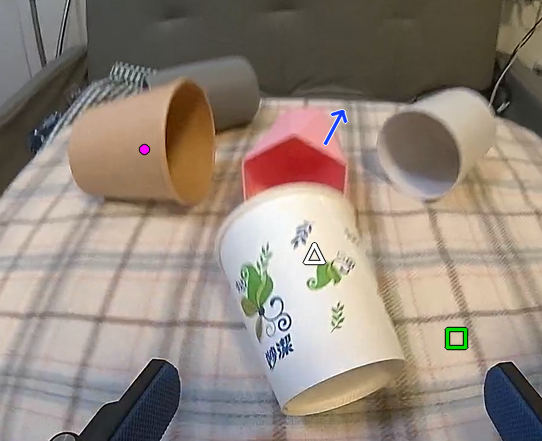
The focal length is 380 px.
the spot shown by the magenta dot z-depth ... 22.2 cm.
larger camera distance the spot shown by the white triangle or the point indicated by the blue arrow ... The point indicated by the blue arrow.
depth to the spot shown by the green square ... 17.2 cm.
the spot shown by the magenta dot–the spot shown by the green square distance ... 21.1 cm.
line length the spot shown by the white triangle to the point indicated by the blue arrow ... 28.9 cm.
